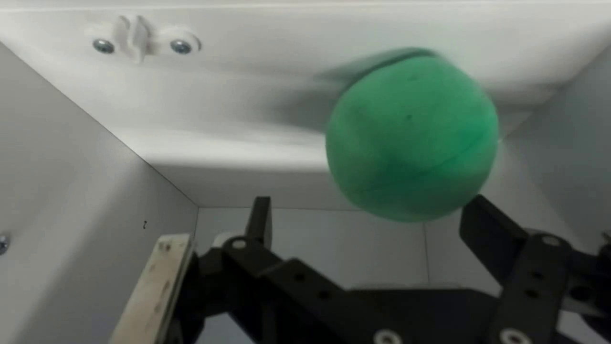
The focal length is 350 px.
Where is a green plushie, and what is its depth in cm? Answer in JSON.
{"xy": [412, 139], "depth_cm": 13.0}
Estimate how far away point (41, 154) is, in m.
0.17
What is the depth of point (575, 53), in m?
0.14
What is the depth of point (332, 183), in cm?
28.4
